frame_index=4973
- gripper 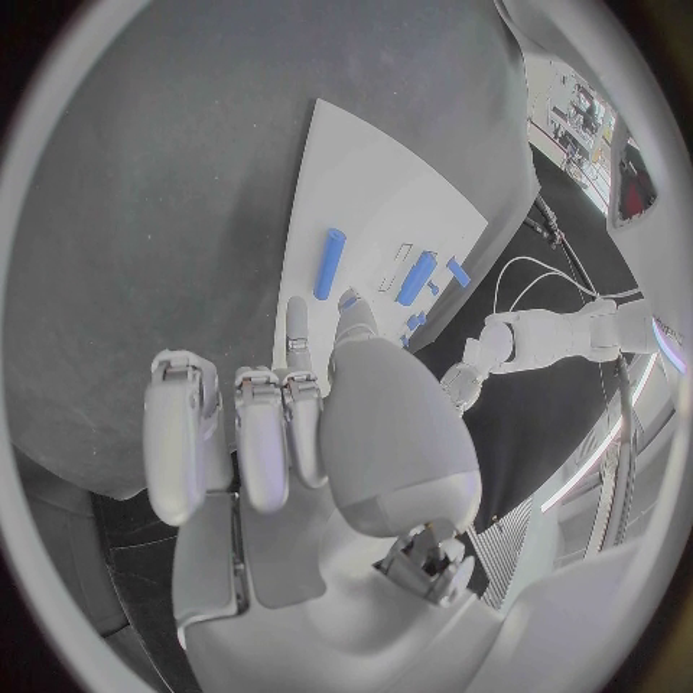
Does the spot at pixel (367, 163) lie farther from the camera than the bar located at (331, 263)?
No
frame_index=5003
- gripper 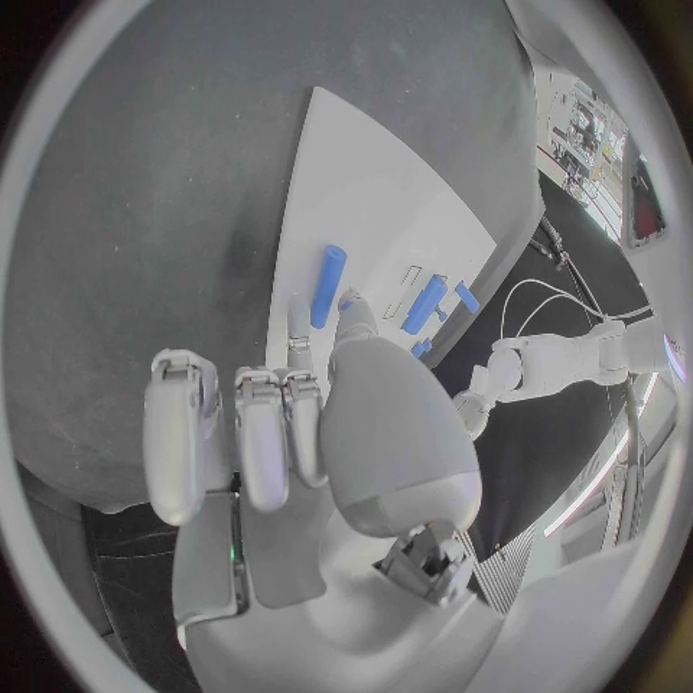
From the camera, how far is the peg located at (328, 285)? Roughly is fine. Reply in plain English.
Seen from the camera, the peg located at (328, 285) lies at a depth of 13 centimeters.
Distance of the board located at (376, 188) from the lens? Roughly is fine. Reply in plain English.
The depth of the board located at (376, 188) is 11 centimeters.
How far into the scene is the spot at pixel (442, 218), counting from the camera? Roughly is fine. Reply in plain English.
The distance between the lens and the spot at pixel (442, 218) is 17 centimeters.
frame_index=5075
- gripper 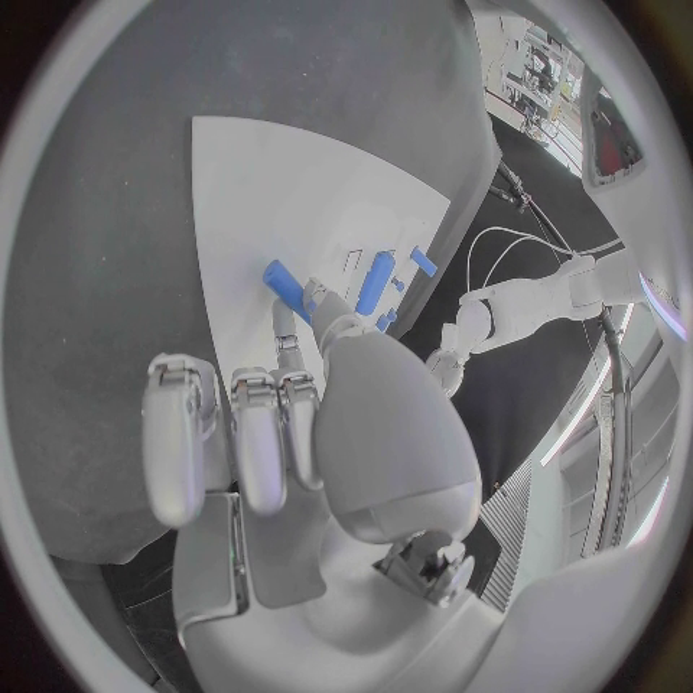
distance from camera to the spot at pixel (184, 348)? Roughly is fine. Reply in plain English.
The distance from the camera to the spot at pixel (184, 348) is 11 centimeters.
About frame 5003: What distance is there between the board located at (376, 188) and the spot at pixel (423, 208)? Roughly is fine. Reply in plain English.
The vector from the board located at (376, 188) to the spot at pixel (423, 208) has a length of 6 centimeters.
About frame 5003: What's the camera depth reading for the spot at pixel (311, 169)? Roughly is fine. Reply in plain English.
The camera is separated from the spot at pixel (311, 169) by 9 centimeters.
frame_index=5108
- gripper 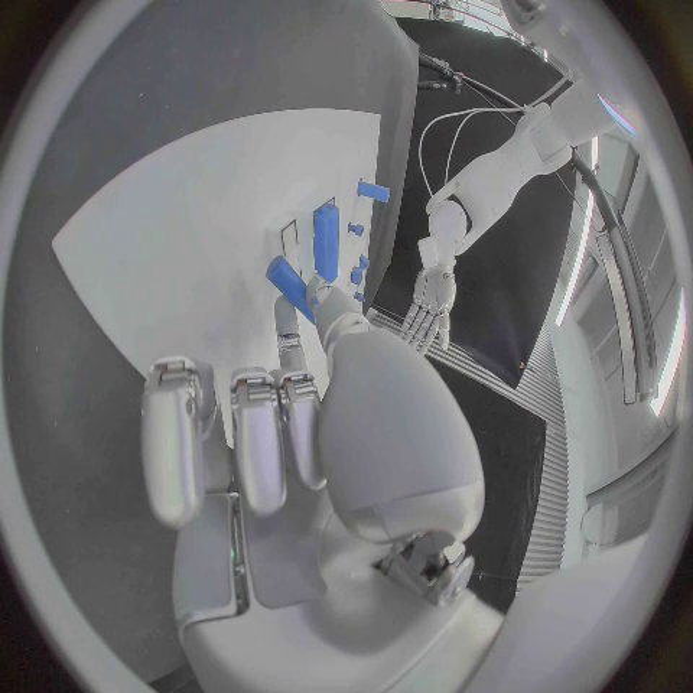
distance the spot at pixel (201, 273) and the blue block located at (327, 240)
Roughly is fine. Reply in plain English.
The spot at pixel (201, 273) and the blue block located at (327, 240) sit about 11 centimeters from each other.
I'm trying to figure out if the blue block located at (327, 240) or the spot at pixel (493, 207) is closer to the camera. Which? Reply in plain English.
In the comparison between the blue block located at (327, 240) and the spot at pixel (493, 207), the closer to the camera is the blue block located at (327, 240).
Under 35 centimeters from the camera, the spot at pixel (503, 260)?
No
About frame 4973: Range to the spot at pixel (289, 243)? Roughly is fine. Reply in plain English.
Judging by eye, the spot at pixel (289, 243) is 13 centimeters from the camera.
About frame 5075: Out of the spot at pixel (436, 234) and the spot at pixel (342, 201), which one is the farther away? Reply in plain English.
Between the spot at pixel (436, 234) and the spot at pixel (342, 201), the object deeper in the scene is the spot at pixel (436, 234).
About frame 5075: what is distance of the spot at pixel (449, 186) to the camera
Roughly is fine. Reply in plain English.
The distance from the camera to the spot at pixel (449, 186) is 26 centimeters.
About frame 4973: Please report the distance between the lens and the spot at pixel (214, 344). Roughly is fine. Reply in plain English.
From the lens, the spot at pixel (214, 344) is about 16 centimeters away.
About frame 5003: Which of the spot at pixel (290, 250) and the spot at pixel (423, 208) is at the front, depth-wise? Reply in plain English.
Comparing the spot at pixel (290, 250) with the spot at pixel (423, 208), the nearer to the camera is the spot at pixel (290, 250).
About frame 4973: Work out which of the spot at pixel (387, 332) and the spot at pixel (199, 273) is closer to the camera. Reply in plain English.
In the depth comparison of the spot at pixel (387, 332) and the spot at pixel (199, 273), the closer one is the spot at pixel (199, 273).
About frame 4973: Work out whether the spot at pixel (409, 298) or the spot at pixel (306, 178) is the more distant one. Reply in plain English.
Between the spot at pixel (306, 178) and the spot at pixel (409, 298), the one that lies farther from the camera is the spot at pixel (409, 298).
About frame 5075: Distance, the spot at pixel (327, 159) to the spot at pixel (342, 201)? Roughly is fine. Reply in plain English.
Measured in 3D, the distance from the spot at pixel (327, 159) to the spot at pixel (342, 201) is 3 centimeters.
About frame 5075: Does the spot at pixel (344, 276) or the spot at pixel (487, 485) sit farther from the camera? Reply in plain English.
Out of the spot at pixel (344, 276) and the spot at pixel (487, 485), the one further from the camera is the spot at pixel (487, 485).
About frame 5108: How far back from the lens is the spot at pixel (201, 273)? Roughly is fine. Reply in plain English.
The estimated depth of the spot at pixel (201, 273) from the camera is 10 centimeters.
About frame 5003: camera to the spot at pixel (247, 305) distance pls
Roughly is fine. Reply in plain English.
The range from the camera to the spot at pixel (247, 305) is 13 centimeters.
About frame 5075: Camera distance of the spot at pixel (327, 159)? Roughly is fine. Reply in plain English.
The spot at pixel (327, 159) sits 11 centimeters from the camera.
